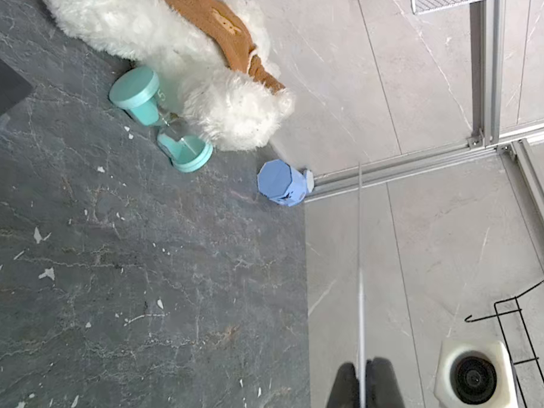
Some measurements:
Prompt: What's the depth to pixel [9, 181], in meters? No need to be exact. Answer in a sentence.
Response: In this image, the depth of pixel [9, 181] is roughly 0.30 m.

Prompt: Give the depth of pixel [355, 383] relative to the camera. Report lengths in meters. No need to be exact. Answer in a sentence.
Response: Pixel [355, 383] is at a depth of 0.09 m.

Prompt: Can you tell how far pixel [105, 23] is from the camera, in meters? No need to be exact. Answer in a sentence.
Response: Pixel [105, 23] is at a depth of 0.32 m.

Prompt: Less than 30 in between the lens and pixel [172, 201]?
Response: Yes.

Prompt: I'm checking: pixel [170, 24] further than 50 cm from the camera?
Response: No.

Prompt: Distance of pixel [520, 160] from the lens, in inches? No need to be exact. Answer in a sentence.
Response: Pixel [520, 160] appears at a camera distance of 28 in.

